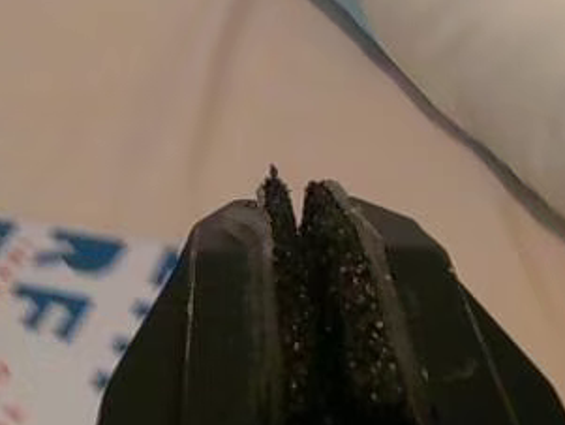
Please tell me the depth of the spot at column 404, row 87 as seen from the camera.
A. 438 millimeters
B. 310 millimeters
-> A
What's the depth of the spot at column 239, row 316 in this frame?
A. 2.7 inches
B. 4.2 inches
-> A
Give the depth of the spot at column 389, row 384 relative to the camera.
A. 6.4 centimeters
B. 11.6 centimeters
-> A
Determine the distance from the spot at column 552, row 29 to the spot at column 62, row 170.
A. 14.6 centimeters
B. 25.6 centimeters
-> B
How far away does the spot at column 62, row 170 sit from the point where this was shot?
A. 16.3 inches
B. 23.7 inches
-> A
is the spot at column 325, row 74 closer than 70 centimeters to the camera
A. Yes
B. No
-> A
